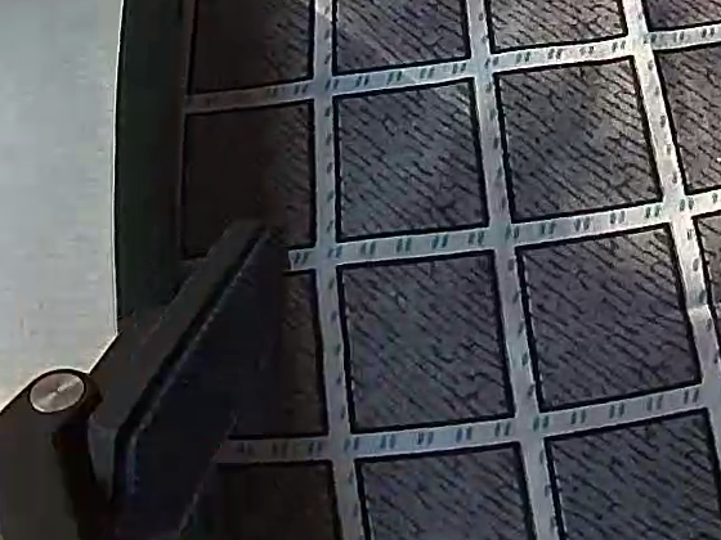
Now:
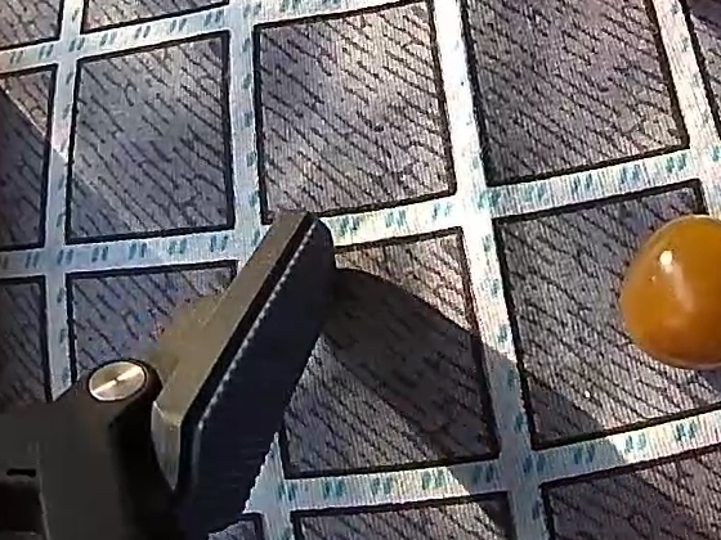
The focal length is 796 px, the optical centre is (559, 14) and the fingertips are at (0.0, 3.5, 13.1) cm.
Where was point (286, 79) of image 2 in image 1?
out of view
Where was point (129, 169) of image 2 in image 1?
[386, 23]
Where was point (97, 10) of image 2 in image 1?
out of view
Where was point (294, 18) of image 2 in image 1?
out of view
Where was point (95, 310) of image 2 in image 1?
[358, 119]
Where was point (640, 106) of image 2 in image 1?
out of view
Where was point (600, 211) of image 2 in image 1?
[720, 48]
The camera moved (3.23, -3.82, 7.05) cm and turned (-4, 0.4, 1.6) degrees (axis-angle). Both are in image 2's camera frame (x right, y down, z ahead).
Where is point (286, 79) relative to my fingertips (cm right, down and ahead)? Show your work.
Same point in image 1: out of view, so can't triangulate
Depth ≈ 13.6 cm
Right of the camera ≈ -4.9 cm
Down from the camera ≈ 1.1 cm
From the fingertips = (right, down, depth) - fingertips = (-4.9, 1.1, 13.6) - (0.0, 3.5, 13.1) = (-4.9, -2.4, 0.5) cm
Between the fingers? no
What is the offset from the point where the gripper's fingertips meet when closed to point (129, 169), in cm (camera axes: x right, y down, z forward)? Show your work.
Same point in image 1: (386, 23)
Lens distortion: too large to triangulate
Depth ≈ 12.6 cm
Right of the camera ≈ -7.7 cm
Down from the camera ≈ 2.8 cm
From the fingertips = (right, down, depth) - fingertips = (-7.7, 2.8, 12.6) - (0.0, 3.5, 13.1) = (-7.7, -0.7, -0.5) cm
Between the fingers? no
